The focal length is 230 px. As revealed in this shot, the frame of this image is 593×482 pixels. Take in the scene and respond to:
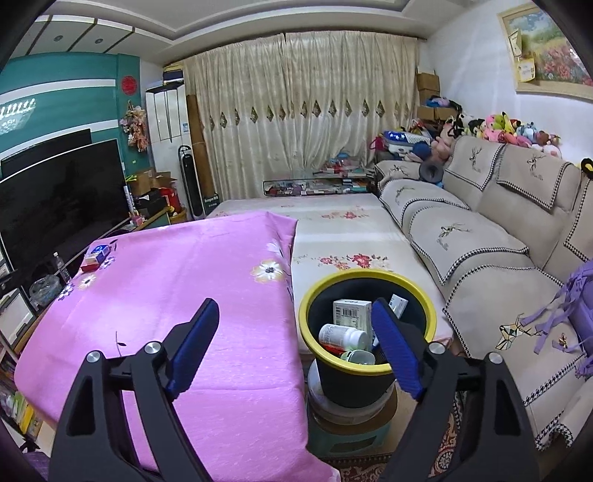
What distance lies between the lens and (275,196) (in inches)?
103.85

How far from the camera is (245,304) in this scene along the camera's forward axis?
1.079ft

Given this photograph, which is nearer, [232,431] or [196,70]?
[232,431]

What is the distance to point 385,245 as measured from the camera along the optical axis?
142.1 centimetres

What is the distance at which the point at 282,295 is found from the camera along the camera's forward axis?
346 millimetres

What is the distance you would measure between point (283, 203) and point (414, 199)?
4.417ft

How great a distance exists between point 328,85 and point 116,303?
287.2 centimetres

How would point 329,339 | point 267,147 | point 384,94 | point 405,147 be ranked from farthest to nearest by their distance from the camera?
point 267,147
point 384,94
point 405,147
point 329,339

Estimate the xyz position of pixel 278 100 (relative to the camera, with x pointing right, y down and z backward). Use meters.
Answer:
(-0.195, -1.759, -2.429)

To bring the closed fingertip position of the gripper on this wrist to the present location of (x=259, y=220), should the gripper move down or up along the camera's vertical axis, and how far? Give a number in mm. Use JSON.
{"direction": "up", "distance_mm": 92}

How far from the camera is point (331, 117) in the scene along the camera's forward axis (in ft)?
8.041

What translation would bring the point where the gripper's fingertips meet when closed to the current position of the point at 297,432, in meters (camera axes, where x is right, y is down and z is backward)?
(0.002, 0.142, -0.030)

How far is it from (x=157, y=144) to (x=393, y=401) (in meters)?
2.975

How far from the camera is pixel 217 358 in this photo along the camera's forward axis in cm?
24.3

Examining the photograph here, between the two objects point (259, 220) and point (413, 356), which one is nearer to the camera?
point (413, 356)

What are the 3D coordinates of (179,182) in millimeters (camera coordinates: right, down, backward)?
(-1353, -714, -2383)

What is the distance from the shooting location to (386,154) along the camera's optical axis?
2.067 metres

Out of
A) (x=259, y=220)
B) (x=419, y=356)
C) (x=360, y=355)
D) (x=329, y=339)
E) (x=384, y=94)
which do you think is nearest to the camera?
(x=419, y=356)

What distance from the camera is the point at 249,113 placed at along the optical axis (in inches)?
98.66

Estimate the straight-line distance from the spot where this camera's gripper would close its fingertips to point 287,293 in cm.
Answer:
23.4

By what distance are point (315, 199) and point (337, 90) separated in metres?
1.403

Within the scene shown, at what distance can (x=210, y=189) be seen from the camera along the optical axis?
2.858 meters

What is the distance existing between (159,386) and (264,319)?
0.832ft

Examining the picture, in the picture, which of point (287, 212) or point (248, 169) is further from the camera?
point (248, 169)

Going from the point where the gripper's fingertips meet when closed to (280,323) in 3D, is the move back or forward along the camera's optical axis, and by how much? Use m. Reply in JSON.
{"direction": "forward", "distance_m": 0.163}

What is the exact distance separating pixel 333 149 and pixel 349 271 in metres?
2.575

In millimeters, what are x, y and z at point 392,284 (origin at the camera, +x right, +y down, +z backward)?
(192, 81, -414)
